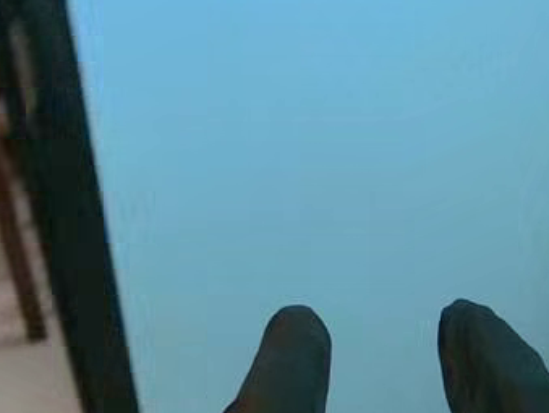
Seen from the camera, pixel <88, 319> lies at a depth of 348 millimeters.
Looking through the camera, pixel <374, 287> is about 400 millimeters away.
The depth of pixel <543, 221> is 432 millimeters.
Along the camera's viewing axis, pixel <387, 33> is 331 millimeters out.
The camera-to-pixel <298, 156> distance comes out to 339 millimeters.
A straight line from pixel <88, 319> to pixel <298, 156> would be 138 millimeters long.
